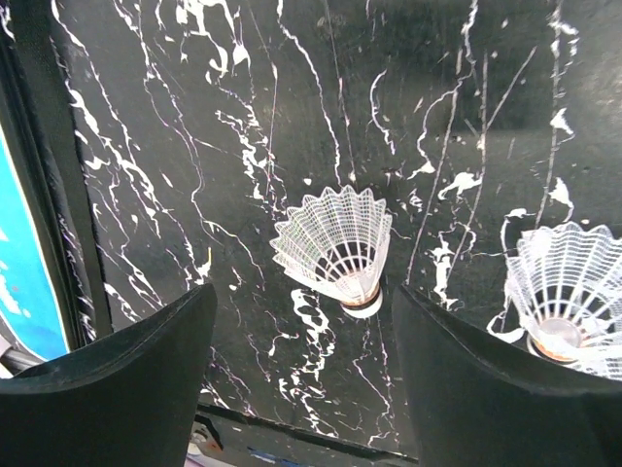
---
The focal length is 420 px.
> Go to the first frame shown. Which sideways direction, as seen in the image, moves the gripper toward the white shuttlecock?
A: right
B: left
A
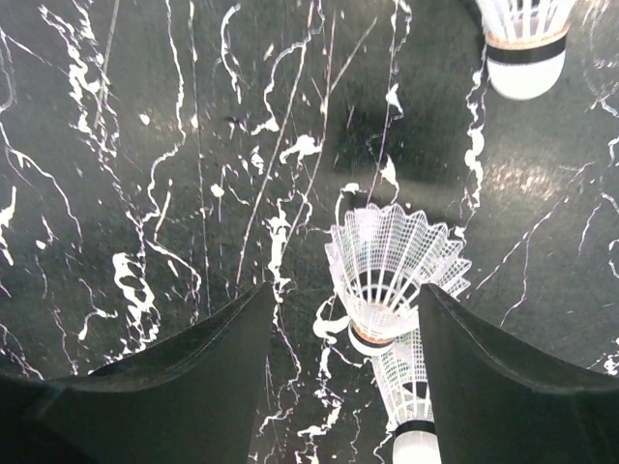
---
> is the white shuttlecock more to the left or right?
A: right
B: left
A
